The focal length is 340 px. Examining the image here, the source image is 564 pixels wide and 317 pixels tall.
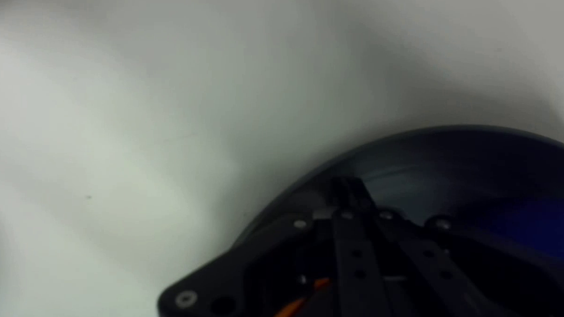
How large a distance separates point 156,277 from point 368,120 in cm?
13.8

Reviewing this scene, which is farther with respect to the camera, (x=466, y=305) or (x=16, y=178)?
(x=16, y=178)

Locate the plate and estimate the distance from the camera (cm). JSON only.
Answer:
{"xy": [411, 182], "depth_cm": 18.0}

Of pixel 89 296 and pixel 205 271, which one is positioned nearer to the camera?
pixel 205 271

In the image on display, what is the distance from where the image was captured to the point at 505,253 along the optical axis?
0.339 ft

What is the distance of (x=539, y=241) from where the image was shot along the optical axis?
166 millimetres

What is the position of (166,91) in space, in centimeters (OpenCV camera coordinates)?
(-5.4, -3.1, 15.9)

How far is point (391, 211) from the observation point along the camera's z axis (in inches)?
5.10

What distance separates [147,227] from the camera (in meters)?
0.17

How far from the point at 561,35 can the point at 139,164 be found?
22.4 cm

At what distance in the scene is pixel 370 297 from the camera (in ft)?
0.26

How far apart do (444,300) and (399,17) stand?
0.443ft

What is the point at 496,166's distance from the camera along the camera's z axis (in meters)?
0.18

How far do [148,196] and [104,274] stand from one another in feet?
0.16

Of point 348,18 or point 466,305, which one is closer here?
point 466,305

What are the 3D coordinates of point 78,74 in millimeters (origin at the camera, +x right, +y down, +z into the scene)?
(-91, -37, 153)

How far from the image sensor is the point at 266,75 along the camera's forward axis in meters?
0.16

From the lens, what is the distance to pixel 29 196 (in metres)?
0.16
